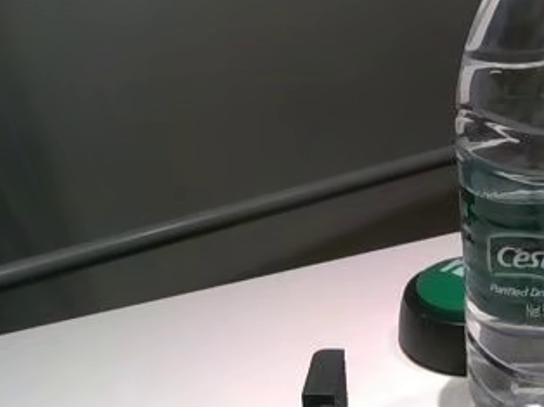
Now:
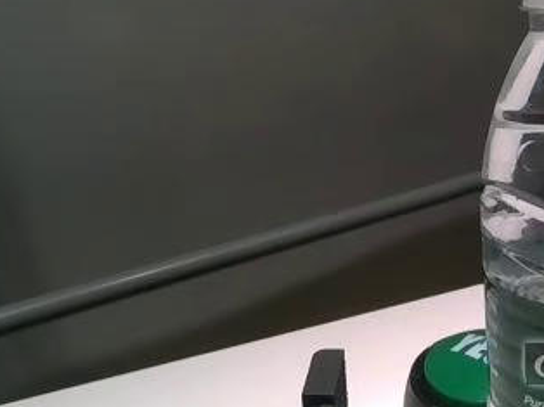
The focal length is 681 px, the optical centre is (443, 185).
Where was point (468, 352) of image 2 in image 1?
[454, 271]
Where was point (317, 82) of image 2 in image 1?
[328, 51]
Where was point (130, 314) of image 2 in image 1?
[153, 268]
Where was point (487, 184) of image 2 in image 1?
[459, 109]
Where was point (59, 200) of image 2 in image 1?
[88, 159]
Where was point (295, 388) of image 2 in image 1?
[304, 309]
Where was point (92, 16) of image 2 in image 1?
out of view
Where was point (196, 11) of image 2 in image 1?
out of view
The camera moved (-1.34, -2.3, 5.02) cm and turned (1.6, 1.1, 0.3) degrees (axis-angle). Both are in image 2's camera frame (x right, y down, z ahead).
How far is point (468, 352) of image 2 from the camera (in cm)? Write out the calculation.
Match in image 1: (454, 271)
Lens distortion: small
Corrected for the turn = (454, 271) rotated by (-1.6, -1.1, -0.3) degrees = (441, 290)
Shift in y = 290 - 352 = -62 px
Pixels from centre = 290 - 185 = 105 px
Depth = (focal length * move down - pixels from centre * move ahead) / shift = (681 * (-2.3) - 105 * 5.02) / (-62) = (-1566.3 - 527.1) / (-62) = -2093.4 / (-62) = 33.8 cm
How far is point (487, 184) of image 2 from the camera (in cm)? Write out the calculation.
Match in image 1: (459, 109)
Lens distortion: small
Corrected for the turn = (459, 109) rotated by (-1.6, -1.1, -0.3) degrees = (446, 128)
Shift in y = 128 - 184 = -56 px
Pixels from centre = 128 - 185 = -57 px
Depth = (focal length * move down - pixels from centre * move ahead) / shift = (681 * (-2.3) - (-57) * 5.02) / (-56) = (-1566.3 - (-286.14)) / (-56) = -1280.16 / (-56) = 22.9 cm
